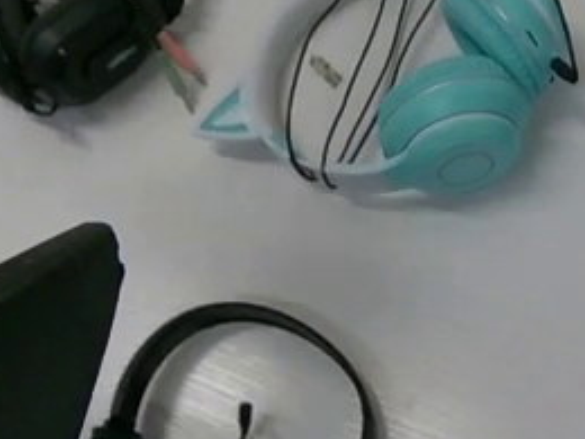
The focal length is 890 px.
<question>Is the headphones at <426, 84> in front of the surface at <21, 314>, as seen from the camera?</question>
<answer>no</answer>
<question>Checking: how far is the surface at <525, 208> from my camera right now? Answer in centimetres. No need to be exact.</question>
<answer>Depth: 52 cm.</answer>
<question>How far away does the surface at <568, 273> sit from the point where this was shot? Answer in centimetres. No need to be exact.</question>
<answer>50 cm from the camera.</answer>
<question>What's the as-the-crow-flies distance from the headphones at <426, 84> to the surface at <568, 273>? Answer in centimetres. No need to be exact.</question>
<answer>About 14 cm.</answer>
<question>The surface at <289, 145> is how far from the camera? Answer in centimetres. No need to be exact.</question>
<answer>I'd say 56 cm.</answer>
<question>what is distance of the surface at <223, 124> to the camera
Answer in centimetres. No need to be exact.</question>
<answer>Maybe 58 cm.</answer>
<question>Has the surface at <230, 115> got more than 130 cm of space between it and the camera?</question>
<answer>no</answer>
